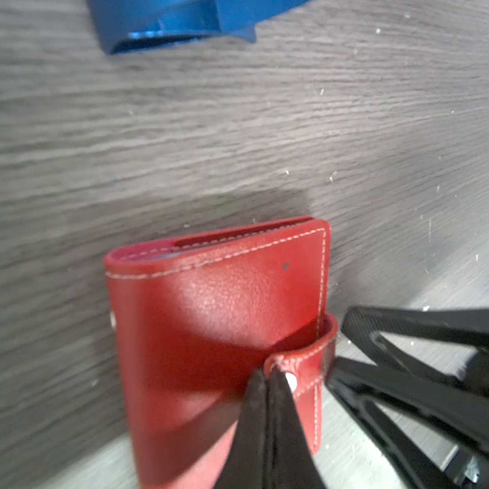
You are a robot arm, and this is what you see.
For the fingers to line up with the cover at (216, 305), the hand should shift 1.2 centimeters to the left.
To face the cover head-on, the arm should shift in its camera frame up.
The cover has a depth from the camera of 7.4 centimeters.
